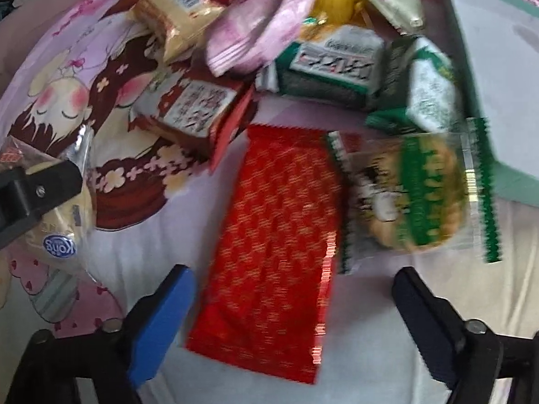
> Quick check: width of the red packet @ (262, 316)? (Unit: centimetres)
5 cm
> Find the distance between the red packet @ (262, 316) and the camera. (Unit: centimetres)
11 cm
